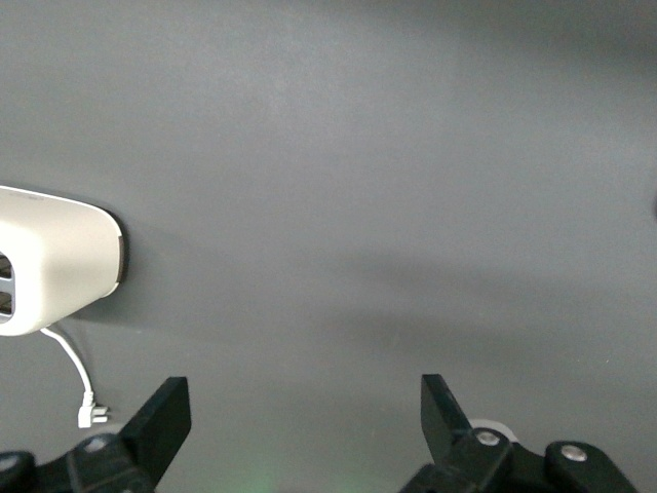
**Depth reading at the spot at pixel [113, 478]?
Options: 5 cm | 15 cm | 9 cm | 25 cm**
9 cm

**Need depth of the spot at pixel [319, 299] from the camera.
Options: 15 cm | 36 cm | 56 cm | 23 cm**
56 cm

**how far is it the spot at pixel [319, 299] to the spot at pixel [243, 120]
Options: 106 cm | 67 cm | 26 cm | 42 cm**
26 cm

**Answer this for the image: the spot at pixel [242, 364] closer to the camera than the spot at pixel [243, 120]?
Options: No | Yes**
No

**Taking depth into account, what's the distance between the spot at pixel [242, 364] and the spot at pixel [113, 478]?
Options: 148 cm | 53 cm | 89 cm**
53 cm

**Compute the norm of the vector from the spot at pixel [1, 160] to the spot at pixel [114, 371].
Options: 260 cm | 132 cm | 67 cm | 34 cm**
34 cm

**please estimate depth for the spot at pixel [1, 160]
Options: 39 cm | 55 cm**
55 cm

